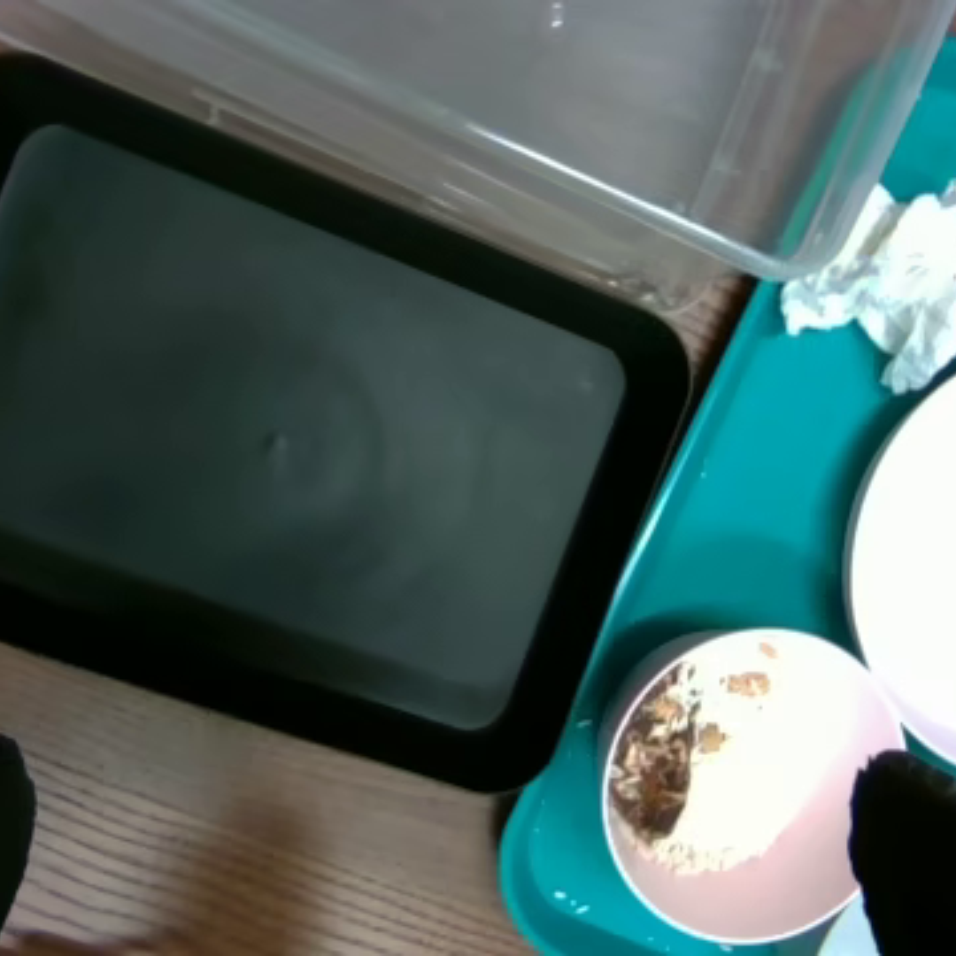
Question: Tell me the coordinates of the tissue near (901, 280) in the camera's frame of reference, where the axes are x right, y down, z forward, in cm.
Answer: (17.8, -7.9, 33.6)

